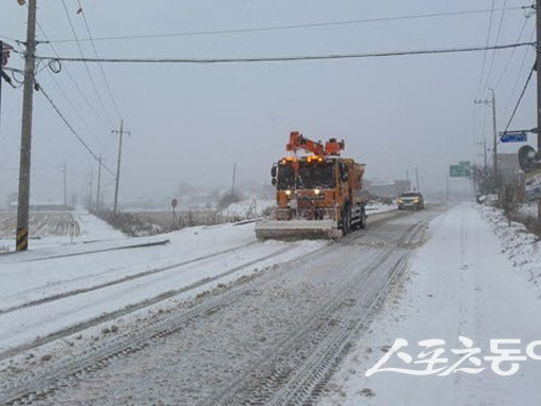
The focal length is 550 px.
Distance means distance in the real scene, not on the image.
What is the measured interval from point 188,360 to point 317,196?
45.5 ft

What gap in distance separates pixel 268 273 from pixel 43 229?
34.6 m

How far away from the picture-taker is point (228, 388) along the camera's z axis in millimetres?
4659

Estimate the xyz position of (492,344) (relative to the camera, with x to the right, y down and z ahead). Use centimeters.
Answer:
(236, 150, 592)

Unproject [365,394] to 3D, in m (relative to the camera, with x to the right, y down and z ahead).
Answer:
(0.76, 1.54, 4.46)

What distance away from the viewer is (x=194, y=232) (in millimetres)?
22231

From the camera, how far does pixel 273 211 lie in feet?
63.4

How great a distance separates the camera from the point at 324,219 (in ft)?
61.0

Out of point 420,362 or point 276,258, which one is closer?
point 420,362

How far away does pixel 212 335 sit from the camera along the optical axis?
632 cm

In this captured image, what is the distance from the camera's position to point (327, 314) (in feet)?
24.2

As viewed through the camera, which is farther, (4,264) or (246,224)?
(246,224)

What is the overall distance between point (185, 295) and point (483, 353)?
4697mm

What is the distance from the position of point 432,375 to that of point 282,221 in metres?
13.3

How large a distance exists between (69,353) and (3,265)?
7.91 metres

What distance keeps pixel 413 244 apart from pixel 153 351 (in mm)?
12090

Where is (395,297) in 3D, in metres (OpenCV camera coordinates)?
(1.89, 1.43, 8.38)

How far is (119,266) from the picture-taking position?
12.1 meters

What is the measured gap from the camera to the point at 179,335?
6331mm

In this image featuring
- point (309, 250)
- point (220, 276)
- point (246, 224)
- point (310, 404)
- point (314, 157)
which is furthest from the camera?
point (246, 224)

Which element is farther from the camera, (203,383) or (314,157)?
(314,157)

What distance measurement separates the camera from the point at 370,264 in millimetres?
12148

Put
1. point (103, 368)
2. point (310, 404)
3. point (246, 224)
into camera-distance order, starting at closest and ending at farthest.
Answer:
1. point (310, 404)
2. point (103, 368)
3. point (246, 224)
